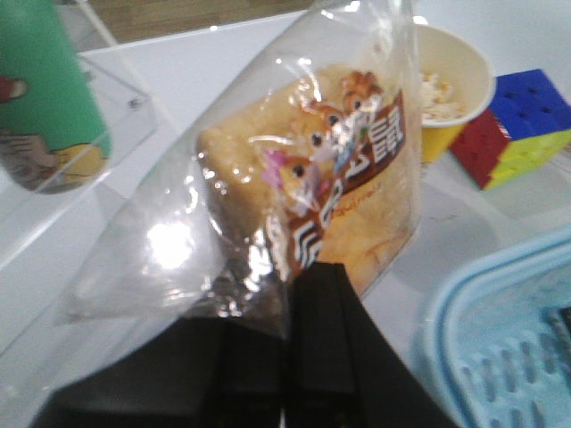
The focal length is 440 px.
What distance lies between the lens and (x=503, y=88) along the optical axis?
48.5 cm

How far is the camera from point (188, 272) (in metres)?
0.093

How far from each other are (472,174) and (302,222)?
0.473 metres

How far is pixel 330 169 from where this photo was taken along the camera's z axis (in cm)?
11.4

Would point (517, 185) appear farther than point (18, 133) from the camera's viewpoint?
Yes

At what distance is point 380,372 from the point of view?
0.248 ft

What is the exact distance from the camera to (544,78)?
498mm

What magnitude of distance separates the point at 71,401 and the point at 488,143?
49.0 cm

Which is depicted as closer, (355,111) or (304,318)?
(304,318)

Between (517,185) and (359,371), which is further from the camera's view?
(517,185)

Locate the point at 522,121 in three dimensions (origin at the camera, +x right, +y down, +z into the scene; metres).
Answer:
(0.247, -0.076, 0.461)

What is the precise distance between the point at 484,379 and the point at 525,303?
8.6 centimetres

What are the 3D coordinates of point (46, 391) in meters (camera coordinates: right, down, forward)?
(-0.214, 0.177, 0.394)

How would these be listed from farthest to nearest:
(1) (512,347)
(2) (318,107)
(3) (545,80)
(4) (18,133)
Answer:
(3) (545,80), (1) (512,347), (4) (18,133), (2) (318,107)

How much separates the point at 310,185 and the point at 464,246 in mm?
427

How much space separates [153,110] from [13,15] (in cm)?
38.3

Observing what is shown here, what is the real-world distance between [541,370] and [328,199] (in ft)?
1.350

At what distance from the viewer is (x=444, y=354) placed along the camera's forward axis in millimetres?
243

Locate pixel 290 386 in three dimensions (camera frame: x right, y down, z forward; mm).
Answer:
(1, 33, 76)

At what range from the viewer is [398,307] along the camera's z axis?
44.8cm

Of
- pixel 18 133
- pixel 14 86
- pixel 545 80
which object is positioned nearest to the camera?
pixel 14 86

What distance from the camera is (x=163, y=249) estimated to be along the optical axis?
96mm

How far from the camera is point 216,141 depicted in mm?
104
